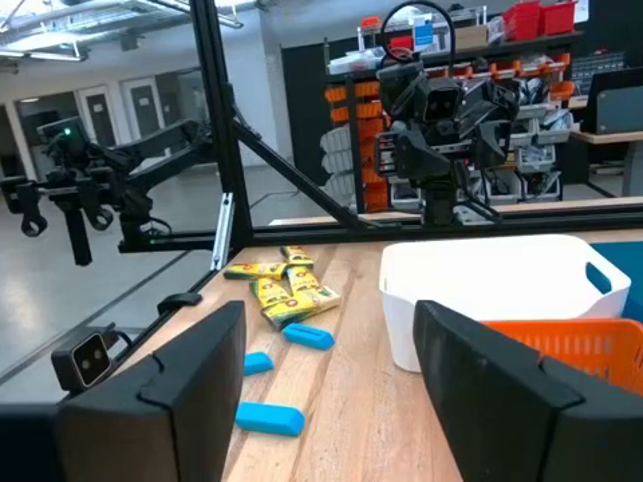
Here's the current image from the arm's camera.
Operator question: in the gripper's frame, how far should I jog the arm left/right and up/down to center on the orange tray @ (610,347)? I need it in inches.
right by 9.2 inches; down by 5.2 inches
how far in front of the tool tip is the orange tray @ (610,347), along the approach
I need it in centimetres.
18.2 centimetres
